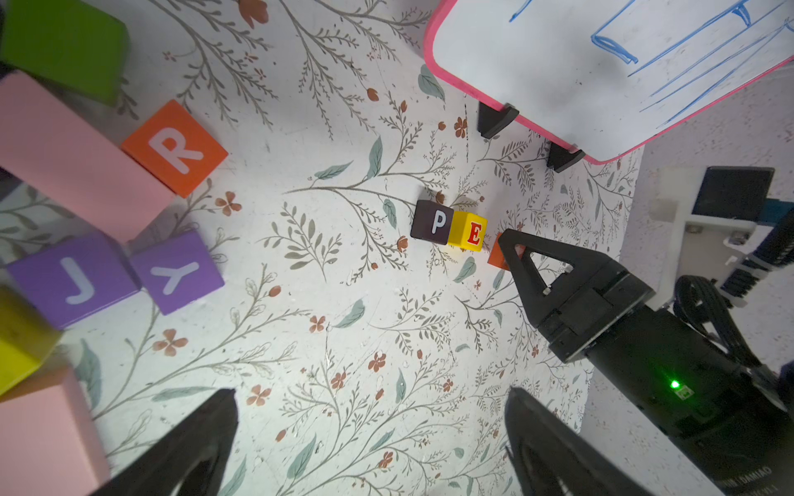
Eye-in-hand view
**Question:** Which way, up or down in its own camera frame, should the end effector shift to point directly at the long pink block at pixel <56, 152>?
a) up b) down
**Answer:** a)

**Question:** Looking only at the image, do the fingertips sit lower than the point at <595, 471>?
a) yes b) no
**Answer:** b)

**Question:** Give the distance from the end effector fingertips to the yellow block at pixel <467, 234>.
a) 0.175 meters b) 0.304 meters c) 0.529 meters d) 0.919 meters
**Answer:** a)

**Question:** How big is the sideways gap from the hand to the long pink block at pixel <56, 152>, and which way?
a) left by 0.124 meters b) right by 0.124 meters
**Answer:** a)

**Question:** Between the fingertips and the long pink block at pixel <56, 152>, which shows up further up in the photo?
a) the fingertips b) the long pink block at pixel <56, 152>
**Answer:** b)

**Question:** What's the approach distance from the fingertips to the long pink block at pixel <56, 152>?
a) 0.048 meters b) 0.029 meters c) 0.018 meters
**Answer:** a)

